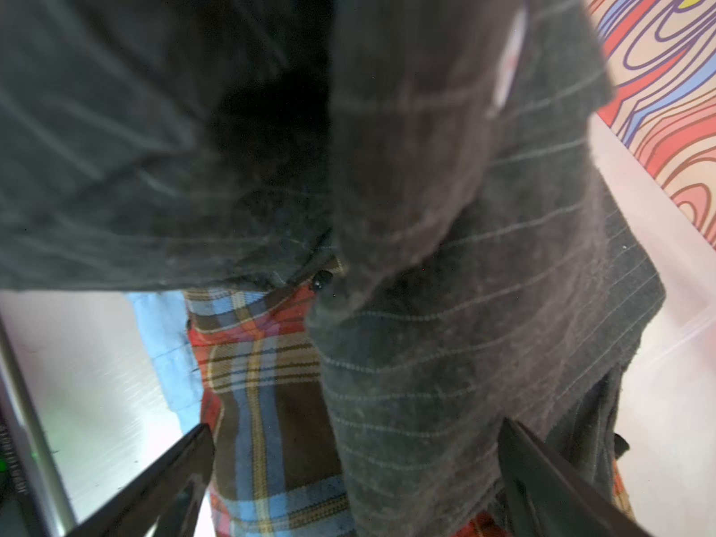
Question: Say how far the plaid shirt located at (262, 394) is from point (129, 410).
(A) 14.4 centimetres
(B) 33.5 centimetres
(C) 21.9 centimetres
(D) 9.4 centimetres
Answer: (A) 14.4 centimetres

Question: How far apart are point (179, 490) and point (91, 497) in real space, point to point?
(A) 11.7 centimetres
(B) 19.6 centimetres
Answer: (B) 19.6 centimetres

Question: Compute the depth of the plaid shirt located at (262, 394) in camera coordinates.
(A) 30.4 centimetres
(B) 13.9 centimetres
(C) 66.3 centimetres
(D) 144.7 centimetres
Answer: (B) 13.9 centimetres

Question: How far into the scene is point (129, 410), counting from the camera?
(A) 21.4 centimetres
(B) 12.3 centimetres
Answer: (A) 21.4 centimetres

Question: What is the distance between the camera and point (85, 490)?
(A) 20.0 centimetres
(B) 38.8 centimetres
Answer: (A) 20.0 centimetres

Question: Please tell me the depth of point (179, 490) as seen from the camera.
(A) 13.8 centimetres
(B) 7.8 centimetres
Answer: (B) 7.8 centimetres

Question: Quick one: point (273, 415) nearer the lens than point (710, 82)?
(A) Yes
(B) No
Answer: (A) Yes

